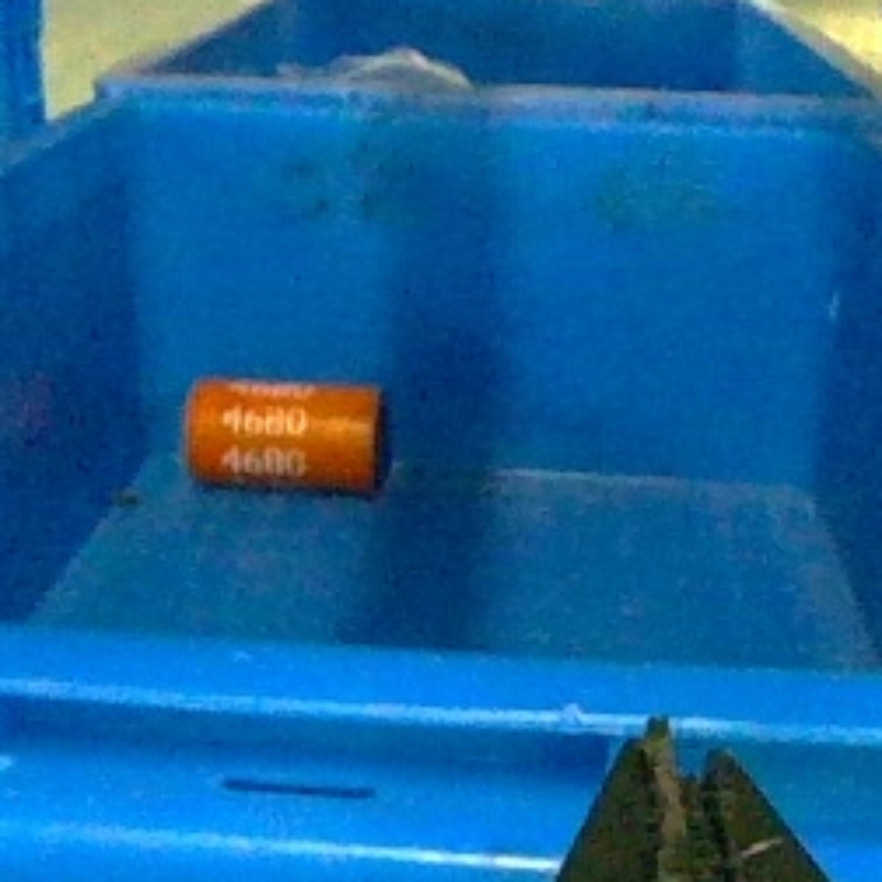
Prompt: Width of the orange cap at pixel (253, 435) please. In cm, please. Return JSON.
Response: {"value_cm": 4}

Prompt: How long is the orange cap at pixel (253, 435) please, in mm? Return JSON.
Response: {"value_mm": 79}

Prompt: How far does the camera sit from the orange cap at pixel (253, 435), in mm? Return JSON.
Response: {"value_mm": 564}

